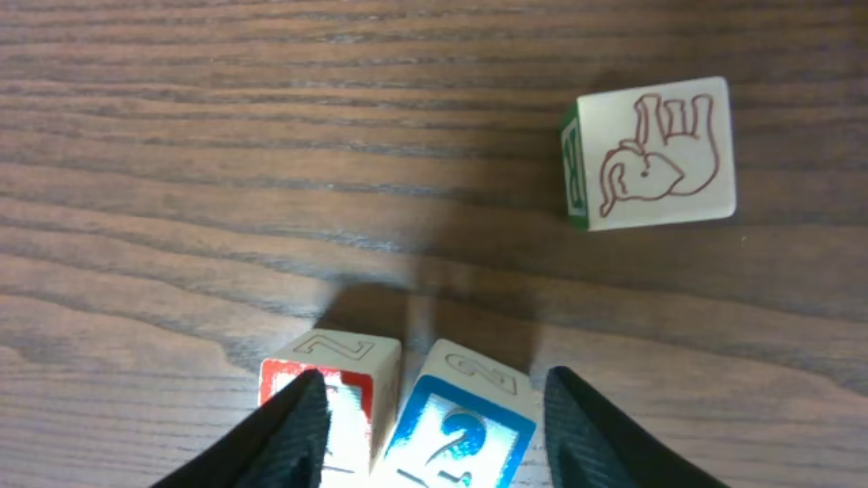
1. remaining fingertip advance to the hand-picture block near (646, 136)?
[A] 1.2cm
[B] 0.3cm
[C] 2.3cm
[D] 0.6cm
C
2. In the photo, does the hand-picture block near (646, 136) appear to the left of the hand?
[A] Yes
[B] No
B
